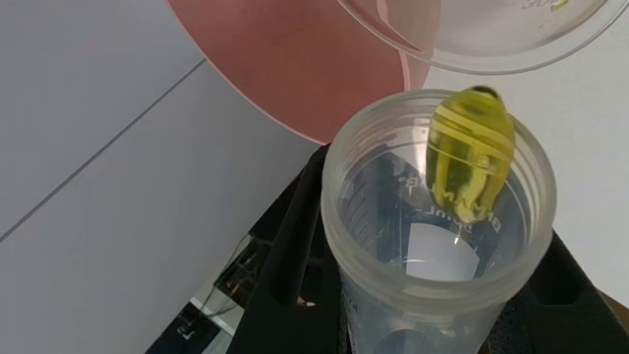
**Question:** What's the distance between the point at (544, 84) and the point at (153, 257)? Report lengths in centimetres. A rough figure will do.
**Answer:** 45

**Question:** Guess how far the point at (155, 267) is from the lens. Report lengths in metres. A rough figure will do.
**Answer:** 0.56

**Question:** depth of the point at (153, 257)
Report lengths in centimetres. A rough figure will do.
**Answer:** 55

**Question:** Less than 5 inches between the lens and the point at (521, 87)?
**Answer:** Nope

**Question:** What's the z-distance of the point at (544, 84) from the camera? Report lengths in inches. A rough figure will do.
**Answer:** 9

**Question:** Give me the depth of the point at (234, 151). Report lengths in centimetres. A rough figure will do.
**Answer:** 57

